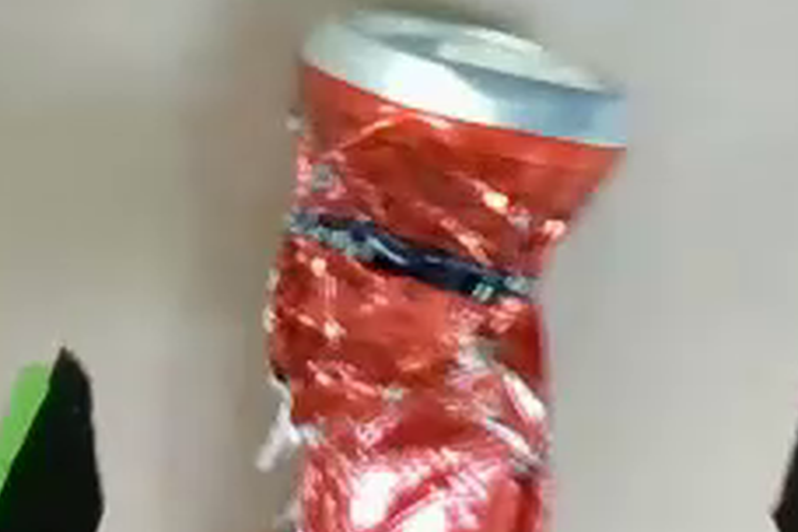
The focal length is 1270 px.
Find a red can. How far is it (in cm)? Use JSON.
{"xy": [460, 141], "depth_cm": 16.3}
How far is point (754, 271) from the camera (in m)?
0.238
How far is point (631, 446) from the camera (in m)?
0.240
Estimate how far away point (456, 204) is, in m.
0.167
